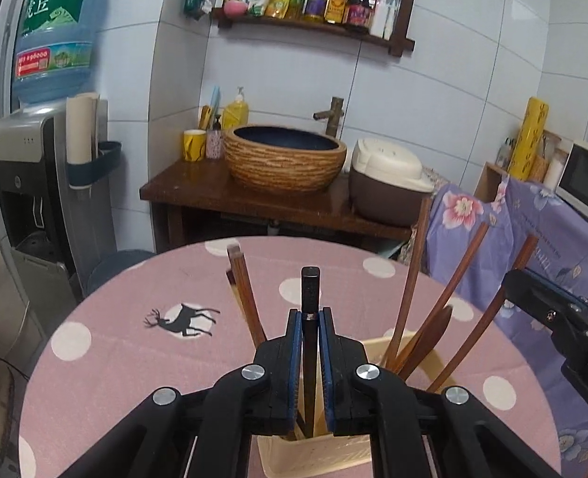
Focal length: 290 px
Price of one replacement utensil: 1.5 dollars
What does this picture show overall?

It shows a tiled room where a black gripper is at a cream container of brown utensils on a pink spotted table, with a basin on a wooden counter and a water dispenser behind.

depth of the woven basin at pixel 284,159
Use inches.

28.4 inches

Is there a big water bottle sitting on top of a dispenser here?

Yes, a large blue water bottle sits on a dispenser at the left.

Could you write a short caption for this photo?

A black gripper reaches toward a cream holder of wooden utensils on a pink dotted table.

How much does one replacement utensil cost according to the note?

One replacement utensil costs 1.5 dollars.

